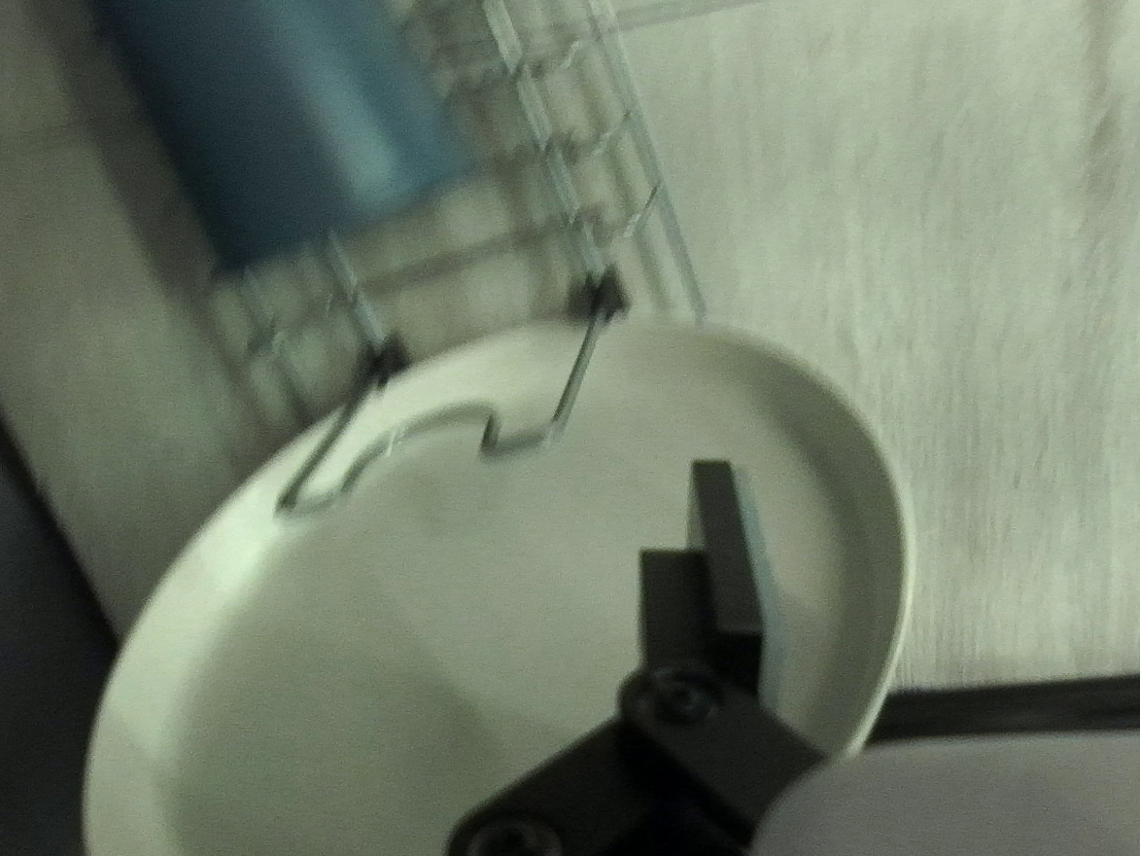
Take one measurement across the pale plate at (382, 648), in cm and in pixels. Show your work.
Physical span ≈ 24.7 cm
Edge pixels: (86, 830), (875, 445)
Span in the image = √((875 − 86)² + (830 − 445)²) = 878 px
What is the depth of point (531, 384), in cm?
40.3
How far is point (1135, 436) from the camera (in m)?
0.40
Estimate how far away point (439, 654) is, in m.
0.33
